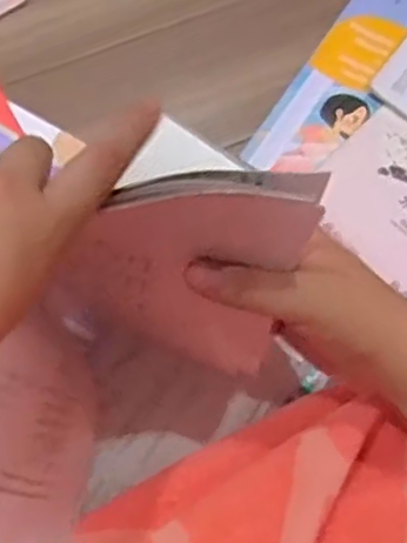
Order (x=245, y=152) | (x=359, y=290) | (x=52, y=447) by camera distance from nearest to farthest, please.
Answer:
(x=359, y=290), (x=52, y=447), (x=245, y=152)

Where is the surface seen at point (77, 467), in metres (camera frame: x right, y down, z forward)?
(-0.073, 0.113, 0.435)

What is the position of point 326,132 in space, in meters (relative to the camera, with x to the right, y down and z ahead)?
(0.093, -0.105, 0.588)

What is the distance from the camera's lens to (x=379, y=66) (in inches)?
23.51

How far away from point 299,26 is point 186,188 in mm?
362

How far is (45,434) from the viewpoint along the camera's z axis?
392 millimetres

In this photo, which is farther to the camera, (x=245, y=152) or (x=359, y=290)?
(x=245, y=152)

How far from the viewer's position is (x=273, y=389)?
18.87 inches

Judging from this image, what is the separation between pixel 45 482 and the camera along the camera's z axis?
403mm

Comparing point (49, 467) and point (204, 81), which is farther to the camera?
point (204, 81)

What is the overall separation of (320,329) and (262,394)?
0.139 m

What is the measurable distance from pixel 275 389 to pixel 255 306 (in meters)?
0.146

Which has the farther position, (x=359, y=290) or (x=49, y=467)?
(x=49, y=467)

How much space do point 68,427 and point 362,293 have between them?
17.5 cm

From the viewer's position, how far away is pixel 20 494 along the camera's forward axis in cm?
38.7

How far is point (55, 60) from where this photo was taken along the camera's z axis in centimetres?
59.2

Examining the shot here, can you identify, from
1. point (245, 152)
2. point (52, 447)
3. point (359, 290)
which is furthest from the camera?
point (245, 152)

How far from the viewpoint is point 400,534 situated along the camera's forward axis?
379 millimetres

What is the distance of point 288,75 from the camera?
60.4 centimetres

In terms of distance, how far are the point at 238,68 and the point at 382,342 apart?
1.041 feet

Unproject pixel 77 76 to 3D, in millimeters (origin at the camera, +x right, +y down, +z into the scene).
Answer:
(-98, -149, 589)

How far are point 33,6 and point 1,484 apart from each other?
0.398 m

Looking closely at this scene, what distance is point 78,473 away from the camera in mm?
437
